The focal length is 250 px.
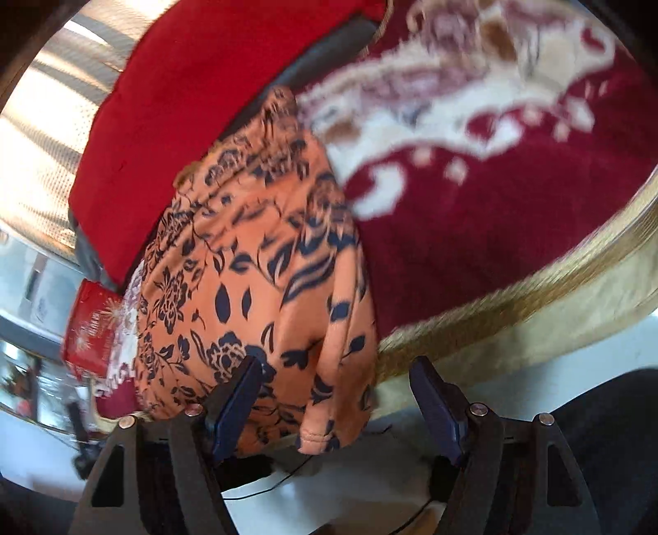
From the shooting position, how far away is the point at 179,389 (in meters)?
0.223

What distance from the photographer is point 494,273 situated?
0.394 ft

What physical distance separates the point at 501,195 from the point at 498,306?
0.065 metres

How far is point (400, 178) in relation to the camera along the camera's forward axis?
0.141 m

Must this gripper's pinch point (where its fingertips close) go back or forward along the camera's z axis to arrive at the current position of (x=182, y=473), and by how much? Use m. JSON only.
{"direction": "back", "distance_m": 0.086}

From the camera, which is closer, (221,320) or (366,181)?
(366,181)

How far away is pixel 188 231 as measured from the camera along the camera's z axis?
23.3 cm

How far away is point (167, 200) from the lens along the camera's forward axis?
1.742 feet

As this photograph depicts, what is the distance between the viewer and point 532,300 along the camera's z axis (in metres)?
0.121

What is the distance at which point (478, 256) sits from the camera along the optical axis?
0.121 metres

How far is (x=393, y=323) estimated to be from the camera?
0.491ft

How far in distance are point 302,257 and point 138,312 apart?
0.391 meters

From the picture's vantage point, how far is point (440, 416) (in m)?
0.075

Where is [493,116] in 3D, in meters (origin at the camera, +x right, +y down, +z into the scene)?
(0.111, -0.120, 0.119)

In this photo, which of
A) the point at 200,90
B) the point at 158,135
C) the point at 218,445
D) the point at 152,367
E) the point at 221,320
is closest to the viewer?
the point at 218,445

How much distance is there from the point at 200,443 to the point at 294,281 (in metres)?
0.103

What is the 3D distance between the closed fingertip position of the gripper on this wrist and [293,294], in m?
0.045

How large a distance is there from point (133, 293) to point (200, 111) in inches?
18.03

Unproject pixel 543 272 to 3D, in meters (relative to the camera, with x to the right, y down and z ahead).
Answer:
(0.118, -0.009, 0.107)

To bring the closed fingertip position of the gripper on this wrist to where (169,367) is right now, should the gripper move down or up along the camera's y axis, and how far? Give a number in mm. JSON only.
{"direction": "down", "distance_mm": 49}

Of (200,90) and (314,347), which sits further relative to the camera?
(200,90)

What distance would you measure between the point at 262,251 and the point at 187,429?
0.133 meters

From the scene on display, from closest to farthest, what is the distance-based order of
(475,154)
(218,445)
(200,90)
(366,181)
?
(218,445) < (475,154) < (366,181) < (200,90)

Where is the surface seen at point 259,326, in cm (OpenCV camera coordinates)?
(-5.1, 2.6, 16.9)

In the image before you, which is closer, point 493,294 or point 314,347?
point 493,294

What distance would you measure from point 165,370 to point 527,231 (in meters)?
0.343

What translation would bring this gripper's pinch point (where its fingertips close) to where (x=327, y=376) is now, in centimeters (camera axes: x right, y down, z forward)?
(-0.4, 1.0, 0.1)
